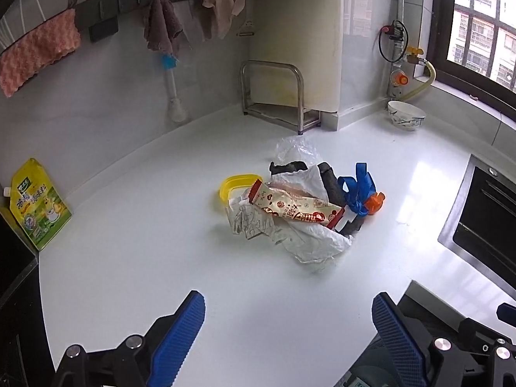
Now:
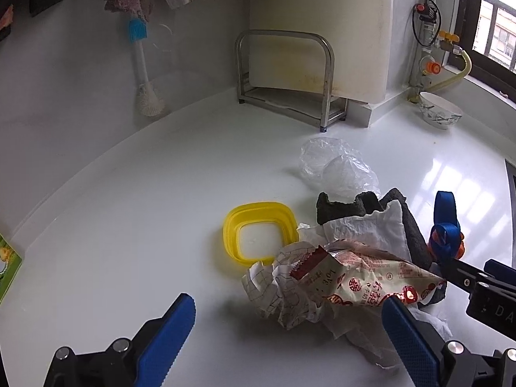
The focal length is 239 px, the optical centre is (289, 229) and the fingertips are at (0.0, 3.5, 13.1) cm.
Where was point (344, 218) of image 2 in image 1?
[280, 173]
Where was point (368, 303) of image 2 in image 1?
[288, 215]
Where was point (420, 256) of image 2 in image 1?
[337, 201]
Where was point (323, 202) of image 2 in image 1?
[272, 166]
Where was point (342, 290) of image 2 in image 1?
[272, 206]
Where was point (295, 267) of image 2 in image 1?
[249, 194]
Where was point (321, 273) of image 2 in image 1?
[259, 194]
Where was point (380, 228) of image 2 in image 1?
[306, 182]
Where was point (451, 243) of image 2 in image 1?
[349, 187]
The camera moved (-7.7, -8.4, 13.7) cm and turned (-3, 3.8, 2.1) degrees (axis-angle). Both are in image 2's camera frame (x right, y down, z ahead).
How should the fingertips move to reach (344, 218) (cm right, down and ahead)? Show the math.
In image 1: (280, 173)
Lens distortion: small
Without the rotation = (280, 173) rotated by (3, -3.8, -2.1) degrees = (262, 160)
Parallax in x = 262 − 344 = -82 px
Pixels from centre = 262 − 289 = -27 px
Depth = (focal length × move right − pixels from centre × move ahead) ÷ parallax = (239 × (-7.7) − (-27) × 13.7) ÷ (-82) = (-1840.3 − (-369.9)) ÷ (-82) = -1470.4 ÷ (-82) = 17.9 cm
Right of the camera = (x − centre x) × depth ÷ focal length = (344 − 289) × 17.9 ÷ 239 = 4.1 cm
Down from the camera = (y − centre y) × depth ÷ focal length = (218 − 229) × 17.9 ÷ 239 = -0.8 cm
From the fingertips = (right, down, depth) − fingertips = (4.1, -0.8, 17.9) − (0.0, 3.5, 13.1) = (4.1, -4.3, 4.8) cm
Between the fingers? no
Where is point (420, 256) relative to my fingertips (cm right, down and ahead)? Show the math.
In image 1: (337, 201)
Lens distortion: too large to triangulate
Estimated depth ≈ 19.5 cm
Right of the camera ≈ 12.1 cm
Down from the camera ≈ 2.4 cm
From the fingertips = (right, down, depth) − fingertips = (12.1, 2.4, 19.5) − (0.0, 3.5, 13.1) = (12.1, -1.1, 6.4) cm
Between the fingers? no
